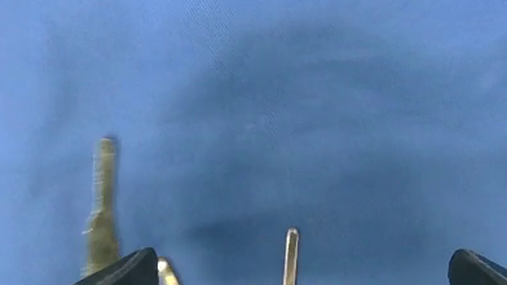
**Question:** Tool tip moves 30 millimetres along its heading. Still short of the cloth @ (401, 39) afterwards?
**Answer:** Yes

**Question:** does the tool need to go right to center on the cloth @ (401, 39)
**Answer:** Yes

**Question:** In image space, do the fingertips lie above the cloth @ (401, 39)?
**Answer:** No

